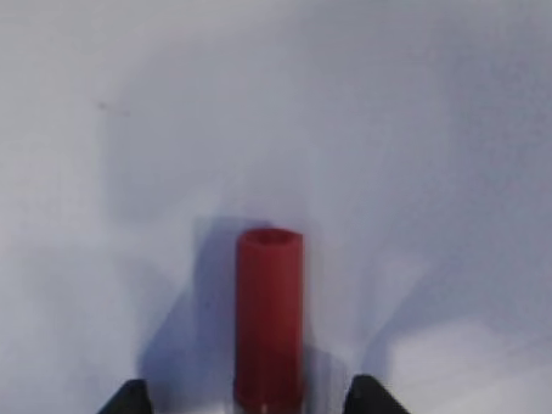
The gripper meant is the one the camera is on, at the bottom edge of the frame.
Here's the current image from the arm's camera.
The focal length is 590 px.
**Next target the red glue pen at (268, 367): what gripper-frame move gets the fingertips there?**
0.4cm right; 1.2cm up; 0.8cm back

